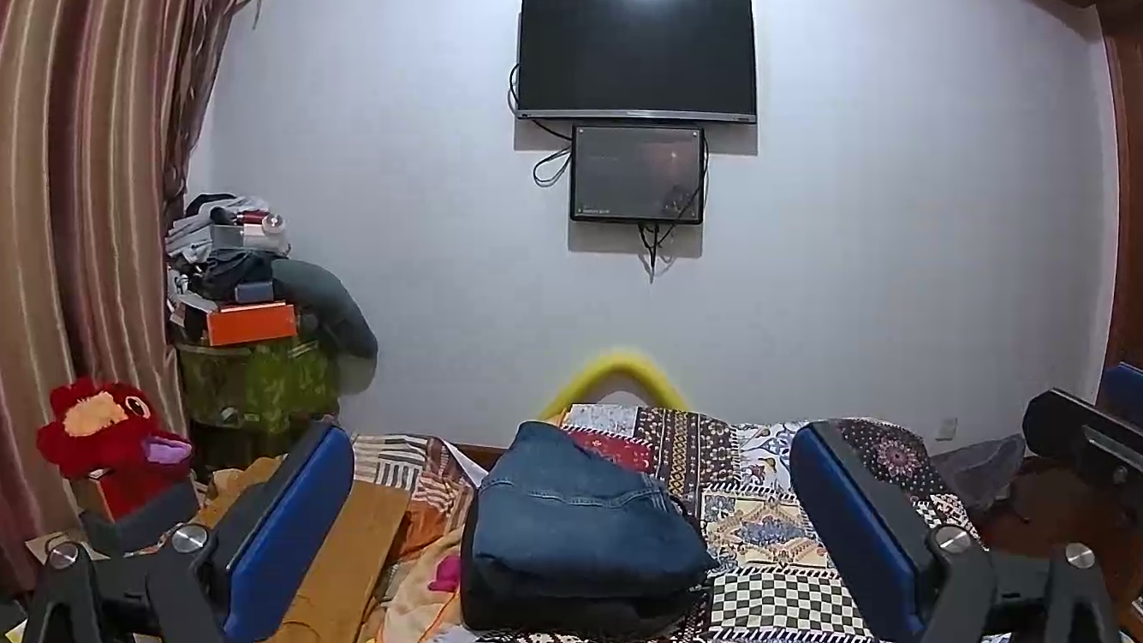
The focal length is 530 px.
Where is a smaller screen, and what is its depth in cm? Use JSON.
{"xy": [637, 174], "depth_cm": 148.7}
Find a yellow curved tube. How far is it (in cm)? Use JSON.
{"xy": [618, 365], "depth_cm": 161.0}
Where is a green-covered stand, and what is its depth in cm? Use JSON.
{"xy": [258, 386], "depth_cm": 130.8}
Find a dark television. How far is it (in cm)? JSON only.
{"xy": [637, 52], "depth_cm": 145.0}
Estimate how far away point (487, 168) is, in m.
1.615
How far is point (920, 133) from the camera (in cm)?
141.7
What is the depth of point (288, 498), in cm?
8.5
